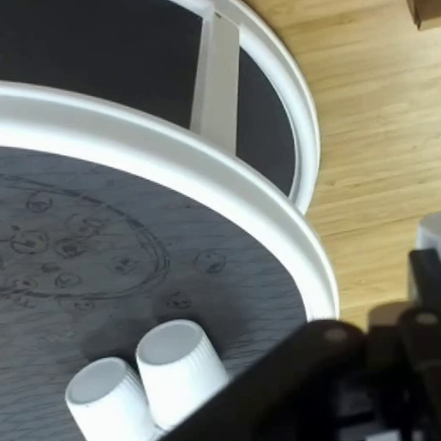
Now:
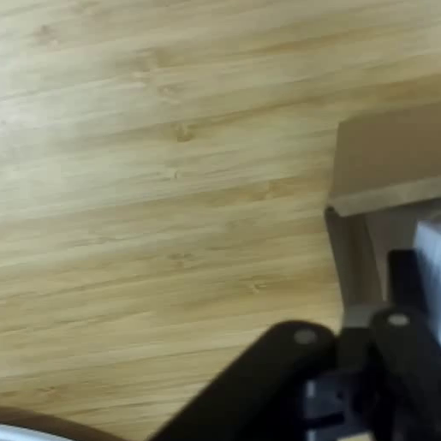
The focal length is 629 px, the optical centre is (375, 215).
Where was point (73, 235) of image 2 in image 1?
out of view
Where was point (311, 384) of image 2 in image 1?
on the gripper
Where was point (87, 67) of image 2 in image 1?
out of view
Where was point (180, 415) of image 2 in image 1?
on the gripper
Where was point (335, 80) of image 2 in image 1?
out of view
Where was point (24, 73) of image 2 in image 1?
out of view
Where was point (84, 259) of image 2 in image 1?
out of view
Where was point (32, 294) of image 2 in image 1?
out of view
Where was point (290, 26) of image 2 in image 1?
out of view
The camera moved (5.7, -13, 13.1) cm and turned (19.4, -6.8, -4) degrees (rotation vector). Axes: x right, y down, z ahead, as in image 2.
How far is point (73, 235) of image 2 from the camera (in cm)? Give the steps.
Match in image 1: out of view, so can't triangulate
Depth by eye: about 24.5 cm
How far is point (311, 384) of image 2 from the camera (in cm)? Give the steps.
Match in image 1: it moves with the camera, so can't triangulate
Depth by eye: about 11.2 cm
